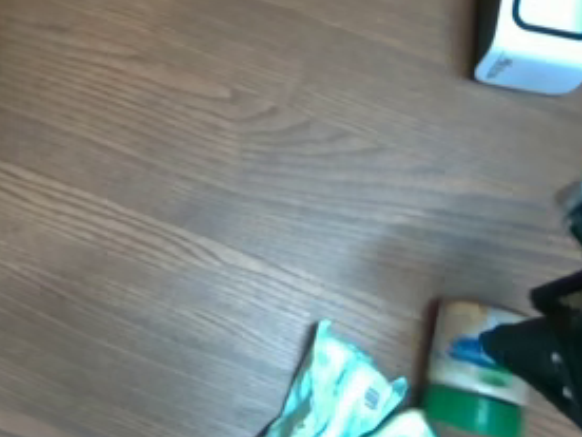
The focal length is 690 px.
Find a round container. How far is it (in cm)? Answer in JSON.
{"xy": [479, 393], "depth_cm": 46.6}
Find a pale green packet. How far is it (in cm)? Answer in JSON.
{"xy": [342, 400], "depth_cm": 47.6}
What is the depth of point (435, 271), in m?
0.541
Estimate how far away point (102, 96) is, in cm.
55.7
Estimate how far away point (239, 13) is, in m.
0.594
